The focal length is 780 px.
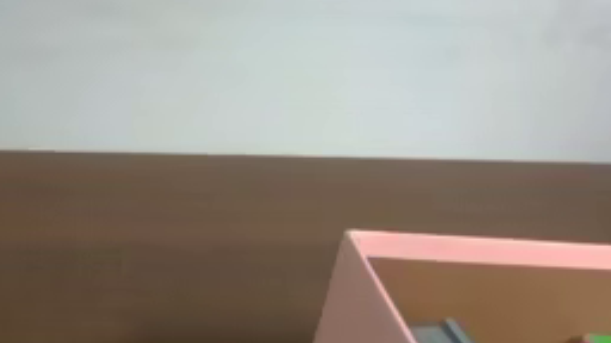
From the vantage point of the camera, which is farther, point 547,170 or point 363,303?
point 547,170

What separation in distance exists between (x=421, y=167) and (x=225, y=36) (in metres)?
0.214

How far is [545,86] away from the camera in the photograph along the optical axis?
0.752 metres

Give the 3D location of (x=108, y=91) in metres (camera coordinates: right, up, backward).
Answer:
(-0.153, 0.063, -0.594)

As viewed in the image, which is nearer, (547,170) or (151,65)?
(151,65)

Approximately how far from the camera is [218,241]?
516mm

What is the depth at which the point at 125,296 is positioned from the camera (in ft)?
1.430

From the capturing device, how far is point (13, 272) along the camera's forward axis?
0.431m

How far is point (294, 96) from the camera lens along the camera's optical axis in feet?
2.165

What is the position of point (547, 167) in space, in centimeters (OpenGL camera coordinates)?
(21.3, 0.1, -77.2)

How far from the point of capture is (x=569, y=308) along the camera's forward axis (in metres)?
0.379

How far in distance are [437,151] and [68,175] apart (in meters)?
0.340

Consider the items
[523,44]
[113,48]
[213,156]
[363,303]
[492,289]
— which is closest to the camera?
[363,303]

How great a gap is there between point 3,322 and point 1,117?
0.232m

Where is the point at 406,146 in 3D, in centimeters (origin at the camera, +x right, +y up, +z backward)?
(8.4, 2.0, -72.3)

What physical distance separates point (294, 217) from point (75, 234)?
0.164 m

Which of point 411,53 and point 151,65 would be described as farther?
point 411,53

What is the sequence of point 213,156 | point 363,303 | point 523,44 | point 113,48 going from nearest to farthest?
point 363,303
point 113,48
point 213,156
point 523,44

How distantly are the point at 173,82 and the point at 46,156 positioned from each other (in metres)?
0.115

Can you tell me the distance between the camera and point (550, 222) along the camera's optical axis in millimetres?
653

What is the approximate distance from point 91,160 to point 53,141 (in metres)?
0.034

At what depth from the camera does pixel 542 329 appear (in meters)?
0.381

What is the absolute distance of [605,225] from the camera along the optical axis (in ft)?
2.192
